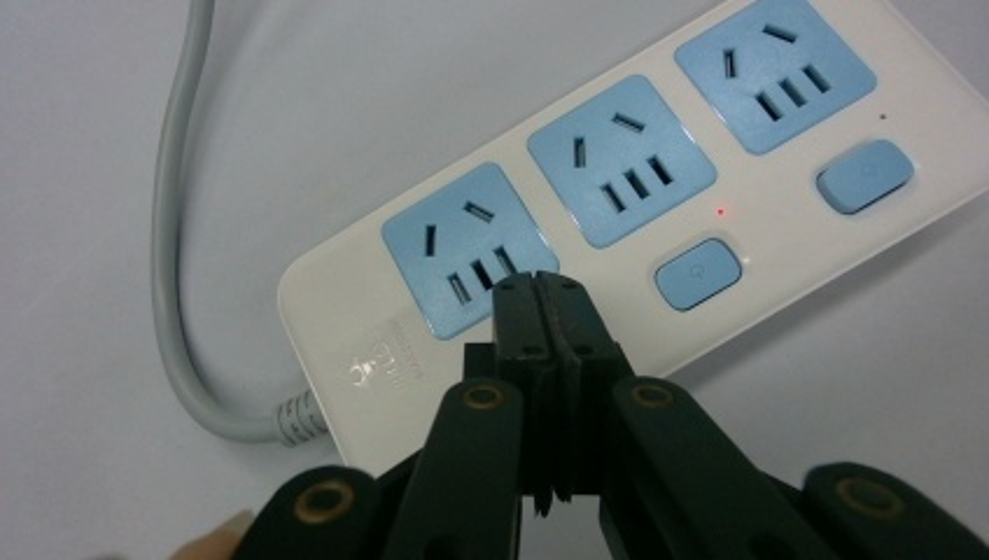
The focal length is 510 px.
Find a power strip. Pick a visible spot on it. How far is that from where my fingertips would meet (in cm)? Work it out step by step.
Where the fingertips would meet: pixel (537, 314), depth ≈ 11.4 cm
Power strip: pixel (770, 145), depth ≈ 11.6 cm
Forward = object depth - fingertip depth = 11.6 - 11.4 = 0.2 cm
Right of the fingertips ≈ 5.4 cm
Down from the fingertips ≈ -3.8 cm
Distance = sqrt(forward^2 + right^2 + down^2) = sqrt(0.2^2 + 5.4^2 + (-3.8)^2) = 6.6 cm
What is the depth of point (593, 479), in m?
0.079
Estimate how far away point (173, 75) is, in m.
0.187
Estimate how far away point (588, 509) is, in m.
0.132
